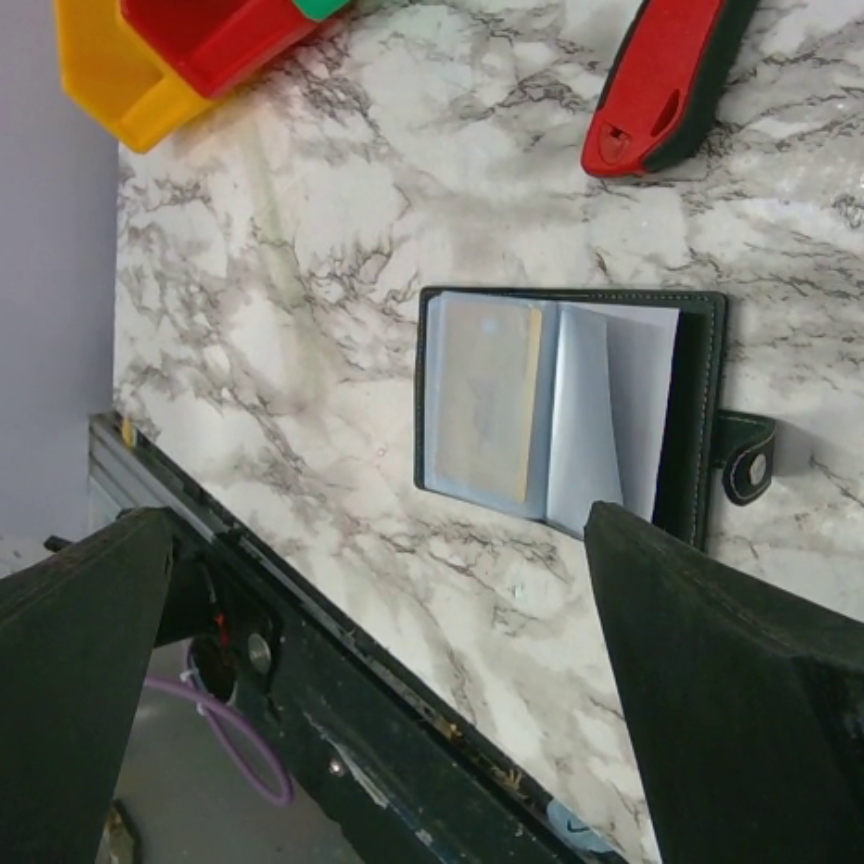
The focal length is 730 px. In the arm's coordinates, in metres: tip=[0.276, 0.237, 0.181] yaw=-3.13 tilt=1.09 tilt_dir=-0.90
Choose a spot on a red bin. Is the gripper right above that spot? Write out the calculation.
Red bin: pixel (217, 28)
Where the gripper would land: (737, 448)
Error right in the image ≈ -0.276 m
Error up in the image ≈ 0.219 m
Image right, in the arm's axes = (cos(yaw), sin(yaw)) = (cos(-3.13), sin(-3.13)) = (-1.000, -0.012)
Image up, in the arm's axes = (-sin(yaw), cos(yaw)) = (0.012, -1.000)
Move = error right × image right + error up × image up = -0.276 × (-1.000, -0.012) + 0.219 × (0.012, -1.000) = (0.279, -0.216) m
New position = tip + move = (0.276, 0.237) + (0.279, -0.216) = (0.555, 0.021) m
Distance to move = √(0.279² + (-0.216)²) = 0.353 m
Lined up (within 0.02 m)? 0.353 ≥ 0.02, so no
